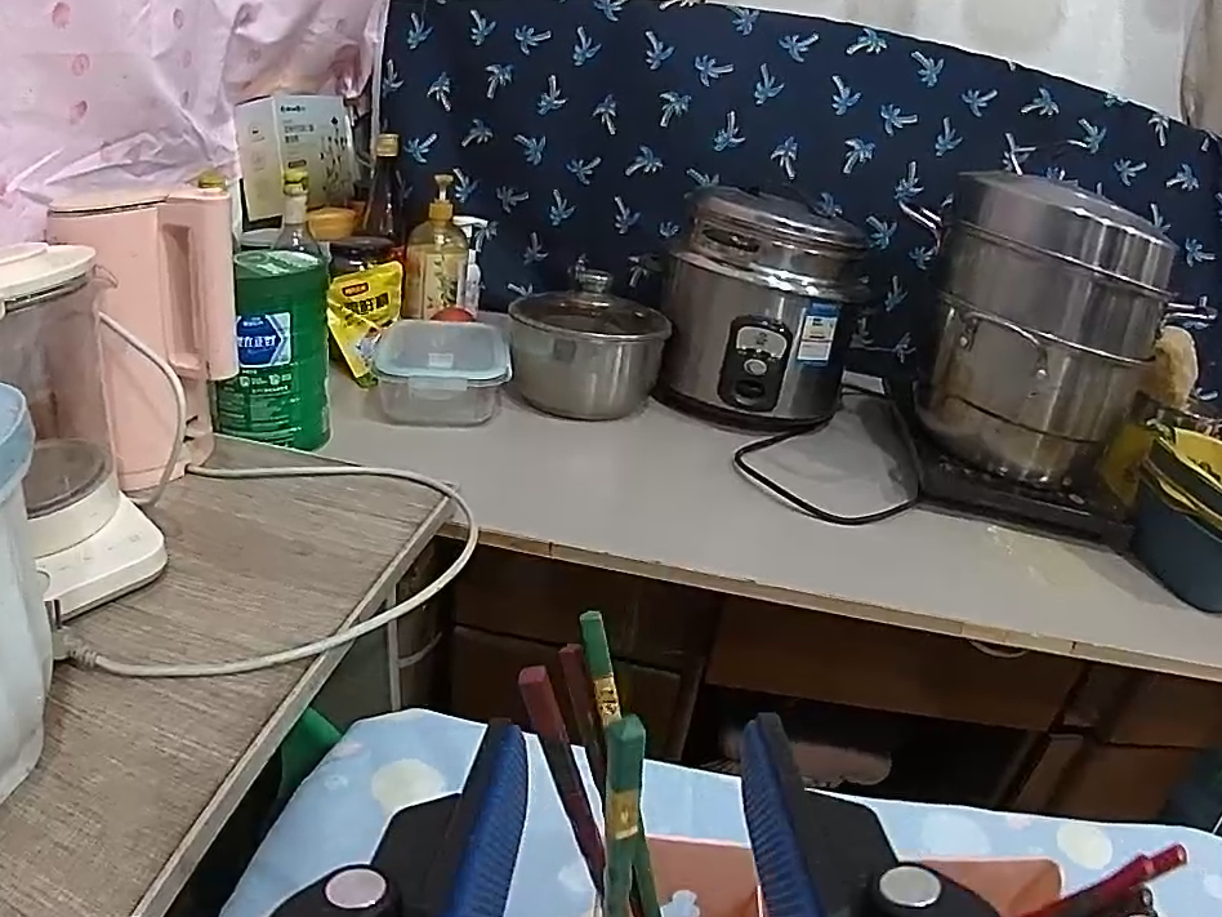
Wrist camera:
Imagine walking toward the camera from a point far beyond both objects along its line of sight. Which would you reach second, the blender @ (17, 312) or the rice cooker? The blender.
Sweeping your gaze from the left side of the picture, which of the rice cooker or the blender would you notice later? The rice cooker.
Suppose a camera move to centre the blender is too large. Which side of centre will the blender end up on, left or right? Right.
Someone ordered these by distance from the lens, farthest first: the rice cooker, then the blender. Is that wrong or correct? Correct.
